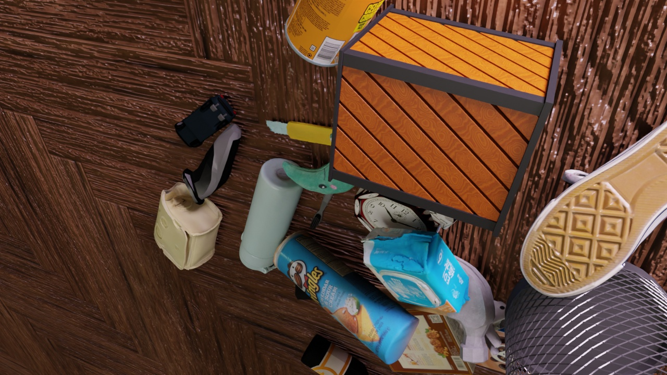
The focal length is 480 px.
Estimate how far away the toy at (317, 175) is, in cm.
62.3
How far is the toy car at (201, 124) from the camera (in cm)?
68.5
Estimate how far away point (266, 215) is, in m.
0.695
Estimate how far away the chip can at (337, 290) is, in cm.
68.1
